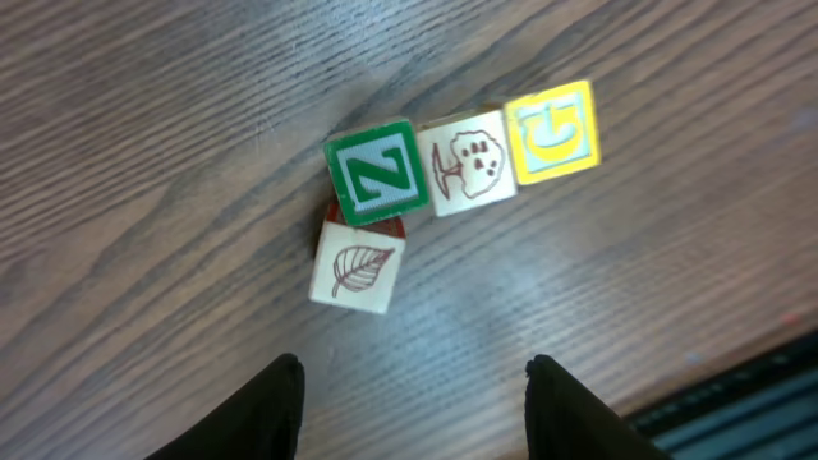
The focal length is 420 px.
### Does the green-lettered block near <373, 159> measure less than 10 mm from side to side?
no

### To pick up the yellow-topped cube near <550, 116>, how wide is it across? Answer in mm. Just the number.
31

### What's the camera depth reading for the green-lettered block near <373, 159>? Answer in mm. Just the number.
137

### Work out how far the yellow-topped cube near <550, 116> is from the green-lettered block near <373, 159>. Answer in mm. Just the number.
61

